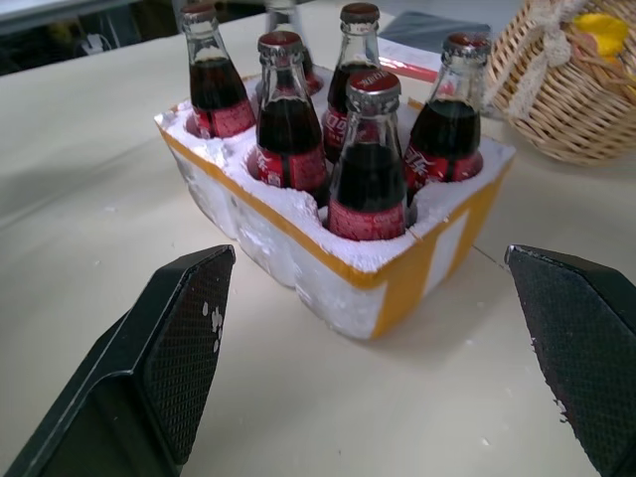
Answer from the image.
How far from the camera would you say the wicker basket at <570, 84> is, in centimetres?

about 36.9 centimetres

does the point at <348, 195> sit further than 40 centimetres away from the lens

no

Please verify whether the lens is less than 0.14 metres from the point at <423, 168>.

no

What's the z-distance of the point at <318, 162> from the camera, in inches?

about 11.3 inches

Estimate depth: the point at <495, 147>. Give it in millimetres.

about 288 millimetres

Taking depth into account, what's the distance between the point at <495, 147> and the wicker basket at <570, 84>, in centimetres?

about 15.8 centimetres

